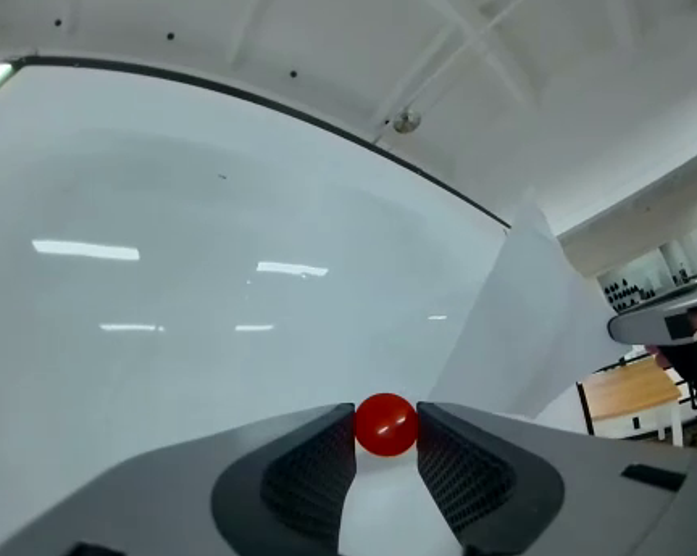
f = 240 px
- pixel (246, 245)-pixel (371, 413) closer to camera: pixel (371, 413)
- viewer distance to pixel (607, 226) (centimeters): 245.7
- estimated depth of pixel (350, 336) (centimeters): 20.1
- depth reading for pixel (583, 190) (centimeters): 173.3
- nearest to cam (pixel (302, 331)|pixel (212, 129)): pixel (302, 331)
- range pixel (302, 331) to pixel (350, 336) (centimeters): 4.2
